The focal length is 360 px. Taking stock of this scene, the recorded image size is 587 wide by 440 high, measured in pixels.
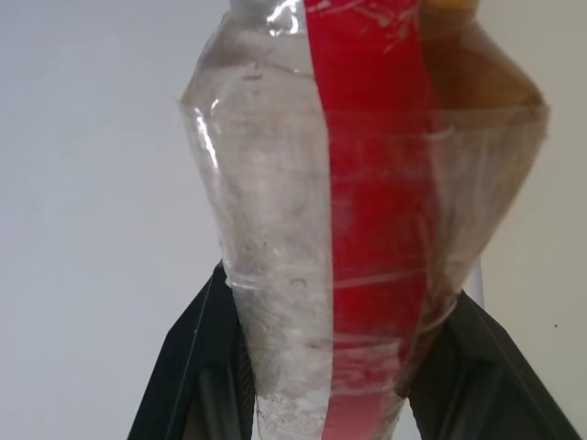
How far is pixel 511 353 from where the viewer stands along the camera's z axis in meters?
0.067

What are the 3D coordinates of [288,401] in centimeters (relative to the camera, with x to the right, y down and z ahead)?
(-0.1, 3.7, 7.4)

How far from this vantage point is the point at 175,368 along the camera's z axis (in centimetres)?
6.2

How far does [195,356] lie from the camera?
62mm

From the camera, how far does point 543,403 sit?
0.198 feet

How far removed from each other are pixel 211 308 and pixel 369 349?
0.030 m

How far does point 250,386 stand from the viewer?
74 millimetres

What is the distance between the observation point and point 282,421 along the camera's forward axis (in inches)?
3.11

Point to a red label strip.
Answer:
[367,229]

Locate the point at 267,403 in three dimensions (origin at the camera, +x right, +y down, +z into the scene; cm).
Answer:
(-0.6, 4.0, 7.8)

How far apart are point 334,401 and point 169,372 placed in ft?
0.104

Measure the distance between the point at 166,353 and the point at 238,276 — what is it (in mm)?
18

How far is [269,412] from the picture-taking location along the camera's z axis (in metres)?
0.080

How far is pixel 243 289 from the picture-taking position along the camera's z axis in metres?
0.068
